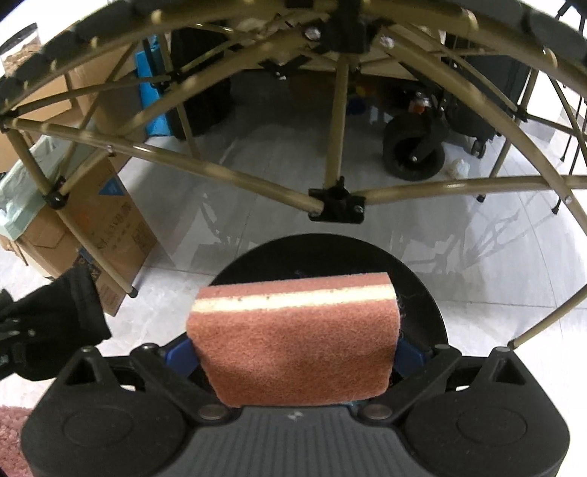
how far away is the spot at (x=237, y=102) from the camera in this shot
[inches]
41.8in
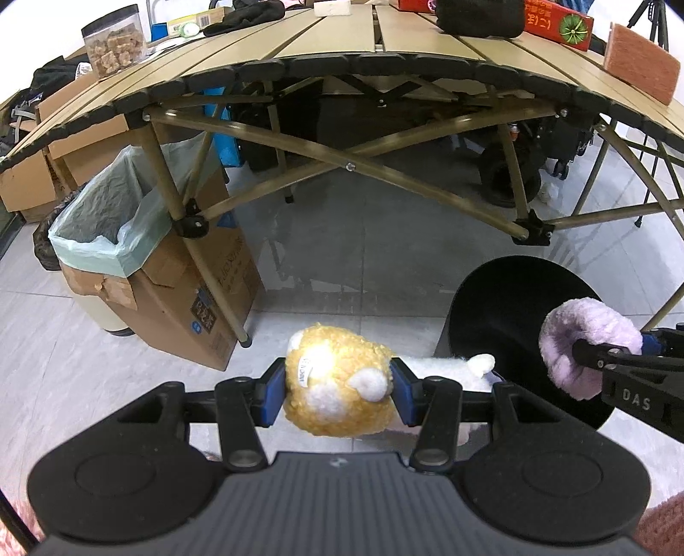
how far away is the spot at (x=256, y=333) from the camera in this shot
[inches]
23.9in
